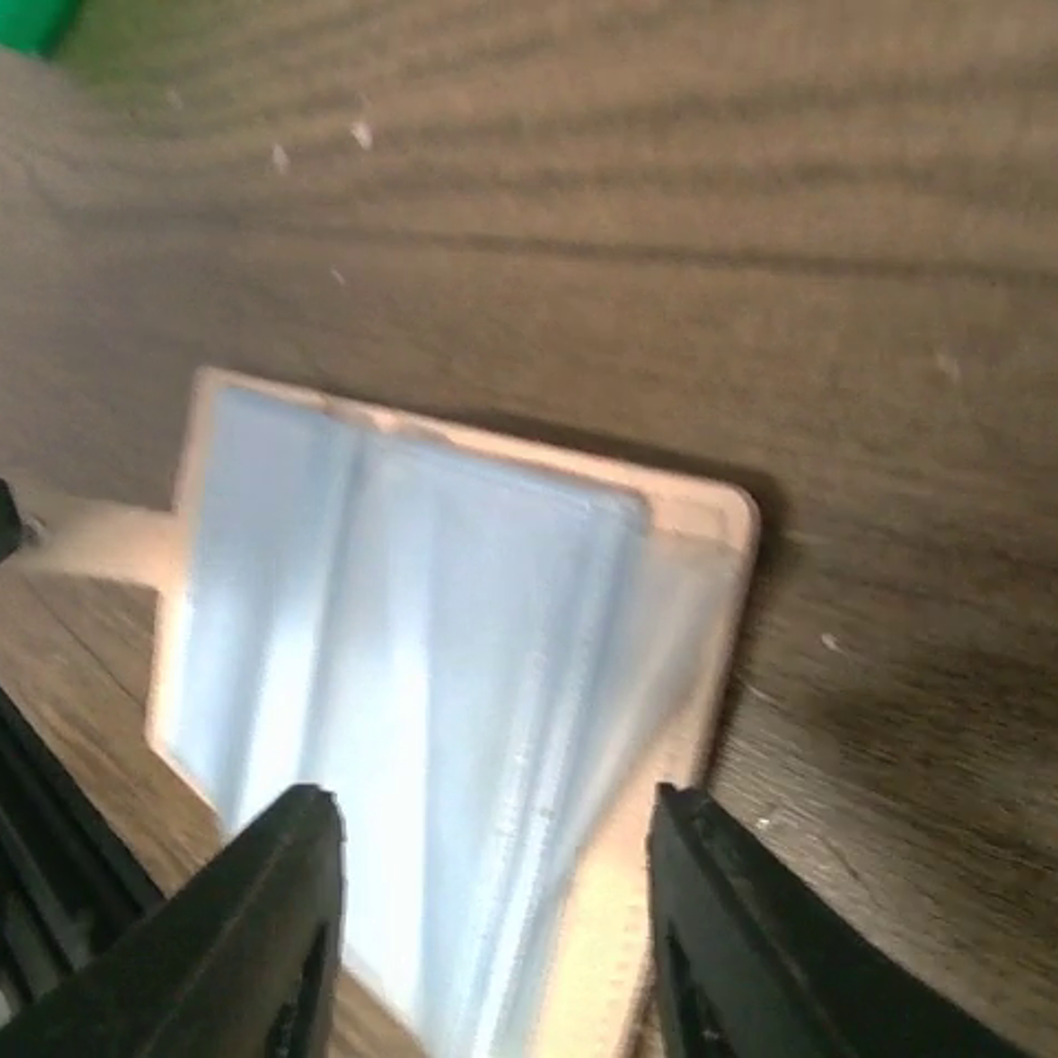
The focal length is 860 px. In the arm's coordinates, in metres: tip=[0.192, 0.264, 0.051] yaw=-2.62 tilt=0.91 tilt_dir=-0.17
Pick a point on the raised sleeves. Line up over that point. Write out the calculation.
Raised sleeves: at (499, 884)
Where the gripper would land: (680, 791)
Error right in the picture ≈ -0.035 m
Error up in the picture ≈ -0.020 m
Picture right, in the arm's axes = (cos(yaw), sin(yaw)) = (cos(-2.62), sin(-2.62)) = (-0.867, -0.498)
Picture up, in the arm's axes = (-sin(yaw), cos(yaw)) = (0.498, -0.867)
Move = error right × picture right + error up × picture up = -0.035 × (-0.867, -0.498) + (-0.020) × (0.498, -0.867) = (0.020, 0.035) m
New position = tip + move = (0.192, 0.264) + (0.020, 0.035) = (0.212, 0.299) m
Distance to move = √(0.020² + 0.035²) = 0.040 m
Already lined up (within 0.02 m)? 0.040 ≥ 0.02, so no
